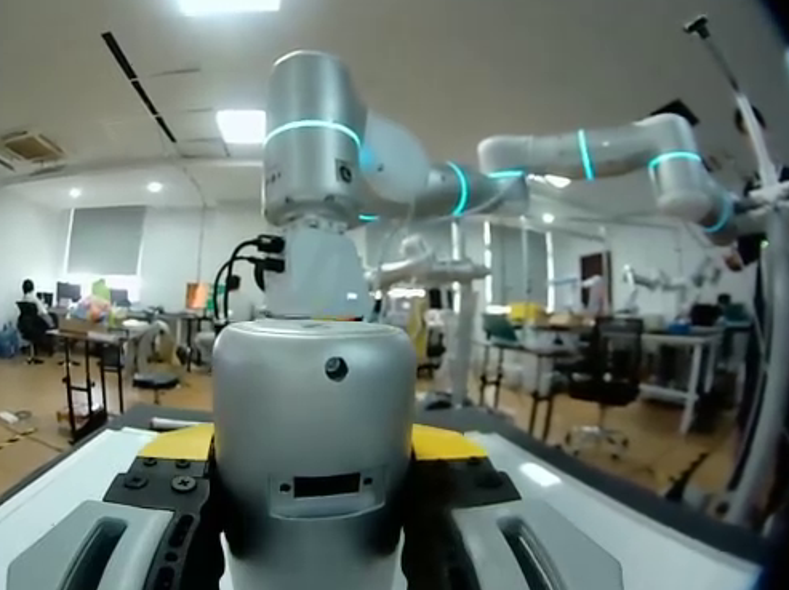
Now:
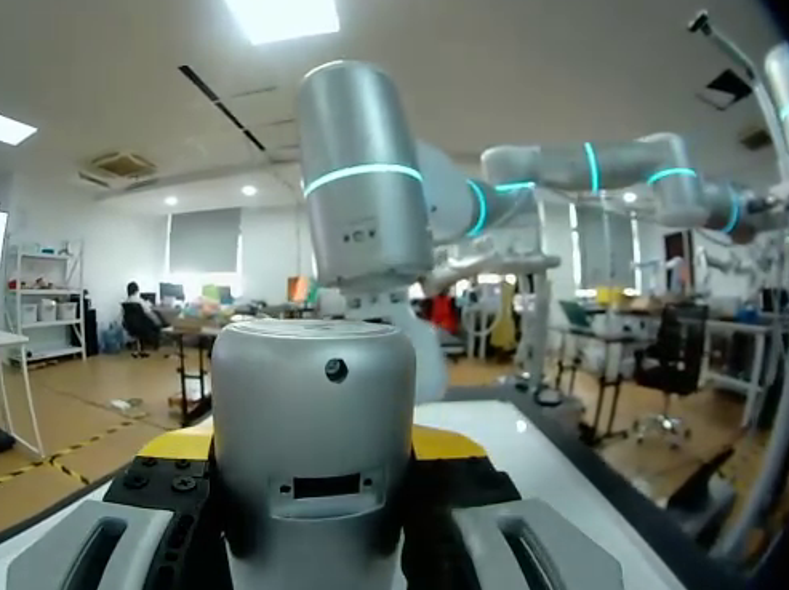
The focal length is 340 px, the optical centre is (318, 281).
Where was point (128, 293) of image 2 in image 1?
[24, 291]
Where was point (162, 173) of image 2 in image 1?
[69, 160]
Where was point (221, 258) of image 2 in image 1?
[121, 259]
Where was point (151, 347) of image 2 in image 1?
[45, 353]
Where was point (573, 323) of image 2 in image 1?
[496, 338]
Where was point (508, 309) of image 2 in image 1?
[419, 324]
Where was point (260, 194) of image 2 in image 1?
[166, 191]
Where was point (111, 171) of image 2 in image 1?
[17, 153]
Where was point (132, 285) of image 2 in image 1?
[27, 282]
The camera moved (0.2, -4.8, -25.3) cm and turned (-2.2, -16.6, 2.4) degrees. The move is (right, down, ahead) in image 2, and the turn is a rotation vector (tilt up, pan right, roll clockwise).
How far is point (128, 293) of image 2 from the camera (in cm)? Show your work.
In image 1: (24, 291)
Lens distortion: too large to triangulate
Depth by eye ≈ 490.9 cm
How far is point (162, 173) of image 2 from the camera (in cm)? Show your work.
In image 1: (69, 160)
Lens distortion: too large to triangulate
Depth by eye ≈ 413.4 cm
